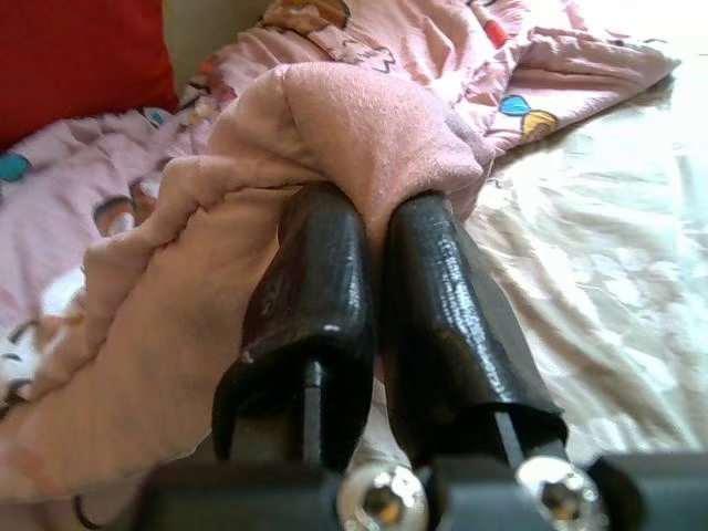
Estimate how far from the lens the pink blanket at (366, 132) is. No need to be exact.
Answer:
8 centimetres.
Give me the range from the camera to the surface at (378, 237). No need to be exact.
Answer:
7 centimetres.
If I'm looking through this camera, how far away is the surface at (38, 399)? No need to be exact.
Answer:
21 centimetres.
